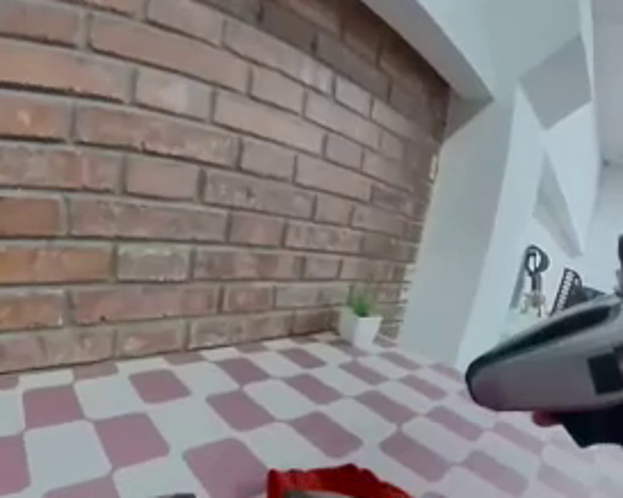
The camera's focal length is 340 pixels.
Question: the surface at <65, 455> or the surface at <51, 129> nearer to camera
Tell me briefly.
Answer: Going with the surface at <65, 455>.

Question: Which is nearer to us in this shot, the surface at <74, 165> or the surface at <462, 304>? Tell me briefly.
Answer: That's the surface at <74, 165>.

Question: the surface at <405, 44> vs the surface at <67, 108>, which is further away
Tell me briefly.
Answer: The surface at <405, 44>.

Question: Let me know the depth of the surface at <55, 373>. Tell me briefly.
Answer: Roughly 35.1 centimetres.

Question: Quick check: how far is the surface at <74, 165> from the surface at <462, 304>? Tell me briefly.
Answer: About 94.0 centimetres, straight-line.

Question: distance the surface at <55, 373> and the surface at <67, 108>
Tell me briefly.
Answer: Approximately 33.8 centimetres.

